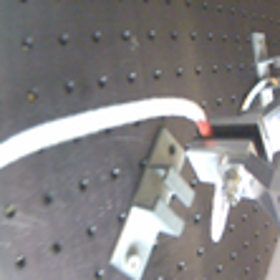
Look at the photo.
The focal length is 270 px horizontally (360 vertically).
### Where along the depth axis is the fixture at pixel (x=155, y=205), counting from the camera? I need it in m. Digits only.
0.178

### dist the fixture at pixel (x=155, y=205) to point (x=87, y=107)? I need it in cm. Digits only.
6.9

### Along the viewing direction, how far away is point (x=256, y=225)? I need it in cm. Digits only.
30.2

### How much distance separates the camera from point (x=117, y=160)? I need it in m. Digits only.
0.195

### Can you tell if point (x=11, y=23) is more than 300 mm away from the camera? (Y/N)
N

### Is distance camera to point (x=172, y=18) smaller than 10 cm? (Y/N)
N

